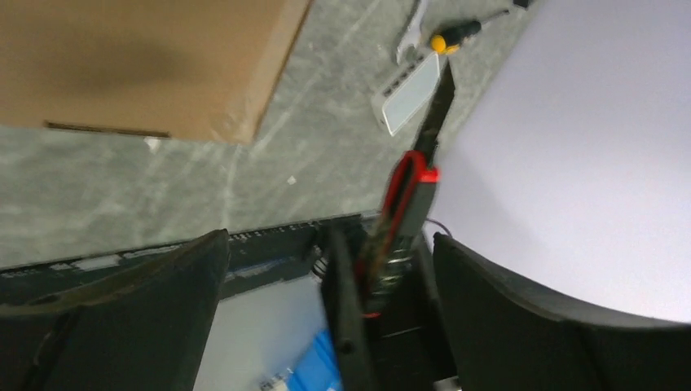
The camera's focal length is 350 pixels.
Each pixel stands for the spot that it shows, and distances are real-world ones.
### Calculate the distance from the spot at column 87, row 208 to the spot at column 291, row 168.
8.0 in

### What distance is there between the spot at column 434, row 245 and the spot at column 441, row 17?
15.4 in

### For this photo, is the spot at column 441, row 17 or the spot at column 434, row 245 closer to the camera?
the spot at column 434, row 245

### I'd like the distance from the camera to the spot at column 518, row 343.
3.0 in

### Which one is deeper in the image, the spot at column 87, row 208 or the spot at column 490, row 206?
the spot at column 490, row 206

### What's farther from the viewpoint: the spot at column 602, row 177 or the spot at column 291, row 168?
the spot at column 602, row 177

